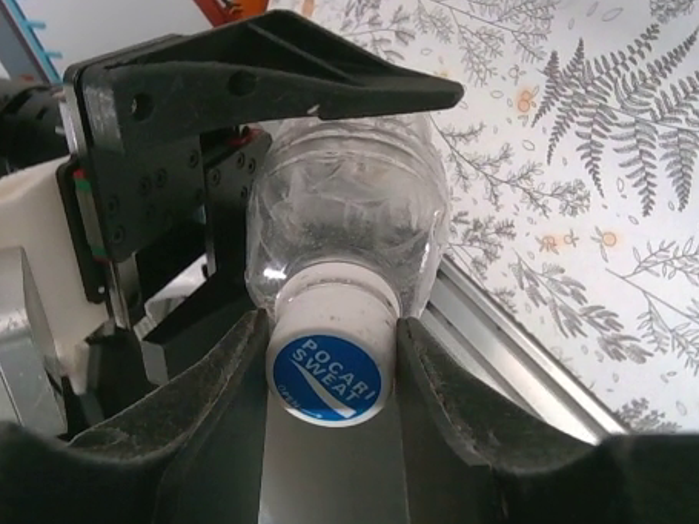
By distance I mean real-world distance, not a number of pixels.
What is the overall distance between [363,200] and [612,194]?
0.791 ft

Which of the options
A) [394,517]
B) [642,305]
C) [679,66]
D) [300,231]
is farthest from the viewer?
[394,517]

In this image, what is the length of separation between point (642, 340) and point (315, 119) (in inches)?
10.20

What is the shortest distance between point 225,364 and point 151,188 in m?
0.105

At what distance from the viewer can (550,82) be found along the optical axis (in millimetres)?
386

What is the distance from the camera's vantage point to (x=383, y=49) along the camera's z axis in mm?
509

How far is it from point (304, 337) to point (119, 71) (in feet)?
0.277

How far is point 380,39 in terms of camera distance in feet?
1.671

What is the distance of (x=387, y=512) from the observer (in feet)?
1.876

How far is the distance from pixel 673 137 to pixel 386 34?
258 millimetres

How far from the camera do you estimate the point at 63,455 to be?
0.136 feet

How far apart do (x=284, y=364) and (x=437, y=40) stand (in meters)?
0.386

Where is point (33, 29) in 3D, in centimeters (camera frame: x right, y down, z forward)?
(-31.9, -23.4, 59.3)

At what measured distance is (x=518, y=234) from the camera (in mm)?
420

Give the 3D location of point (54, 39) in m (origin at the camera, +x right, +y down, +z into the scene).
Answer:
(-0.304, -0.230, 0.608)

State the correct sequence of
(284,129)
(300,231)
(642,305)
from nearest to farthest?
(300,231) → (284,129) → (642,305)

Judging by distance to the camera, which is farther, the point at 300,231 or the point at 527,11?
the point at 527,11

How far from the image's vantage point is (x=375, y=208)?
0.583 feet

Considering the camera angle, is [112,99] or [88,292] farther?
[88,292]

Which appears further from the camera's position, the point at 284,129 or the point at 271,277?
the point at 284,129

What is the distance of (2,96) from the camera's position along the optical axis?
223mm

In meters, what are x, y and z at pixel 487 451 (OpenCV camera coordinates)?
(0.016, 0.021, 0.069)

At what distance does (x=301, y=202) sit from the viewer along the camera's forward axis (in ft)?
0.586
